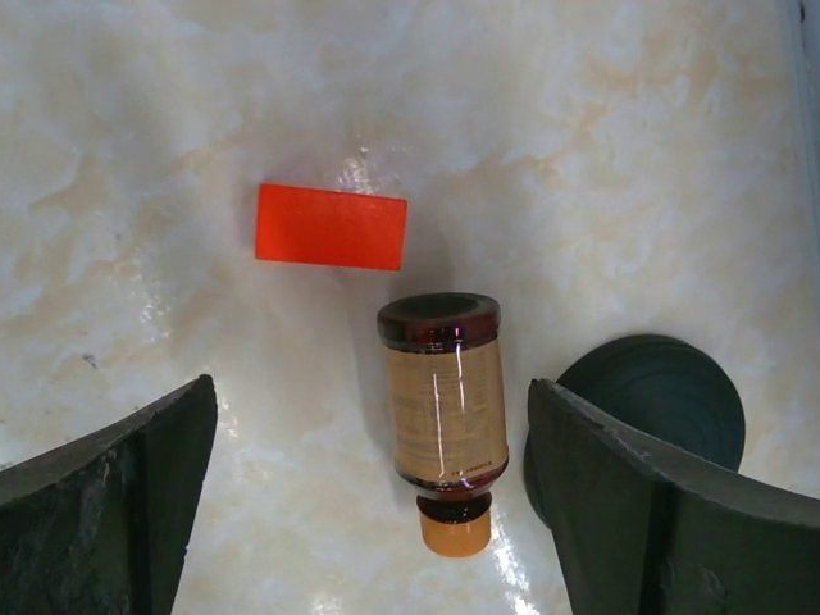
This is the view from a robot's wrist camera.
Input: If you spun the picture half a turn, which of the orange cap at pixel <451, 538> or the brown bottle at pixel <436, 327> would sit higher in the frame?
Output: the orange cap
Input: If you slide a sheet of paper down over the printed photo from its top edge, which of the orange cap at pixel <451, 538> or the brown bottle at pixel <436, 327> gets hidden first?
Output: the brown bottle
